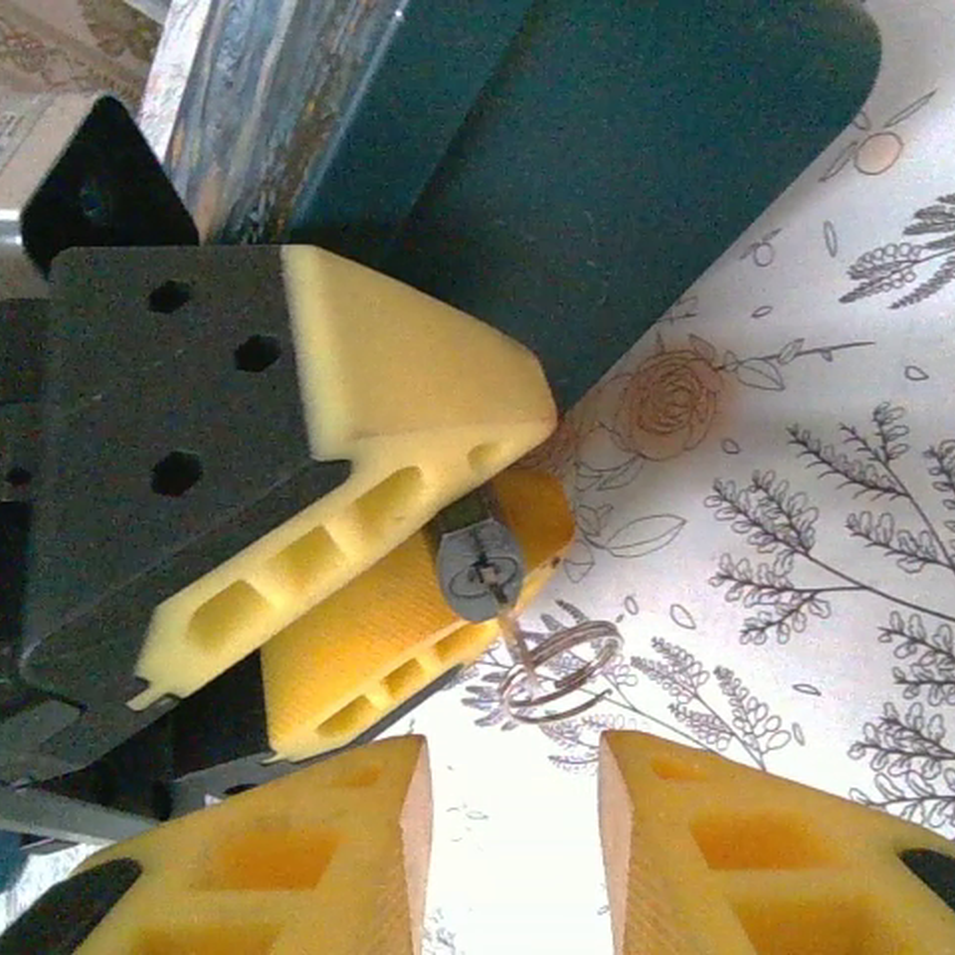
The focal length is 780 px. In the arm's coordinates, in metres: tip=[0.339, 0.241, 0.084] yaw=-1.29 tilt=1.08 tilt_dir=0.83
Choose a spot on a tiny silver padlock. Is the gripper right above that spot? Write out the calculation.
Tiny silver padlock: at (482, 560)
Spot straight below the gripper: (785, 780)
Offset right in the image: about -0.008 m
Offset up in the image: about 0.029 m
Image right, in the arm's axes = (cos(yaw), sin(yaw)) = (cos(-1.29), sin(-1.29)) = (0.277, -0.961)
Image up, in the arm's axes = (-sin(yaw), cos(yaw)) = (0.961, 0.277)
Move = offset right * image right + offset up * image up = -0.008 * (0.277, -0.961) + 0.029 * (0.961, 0.277) = (0.026, 0.016) m
New position = tip + move = (0.339, 0.241) + (0.026, 0.016) = (0.365, 0.257) m
Distance to move = sqrt(0.026^2 + 0.016^2) = 0.031 m
Lined up (within 0.02 m)? 0.031 >= 0.02, so no
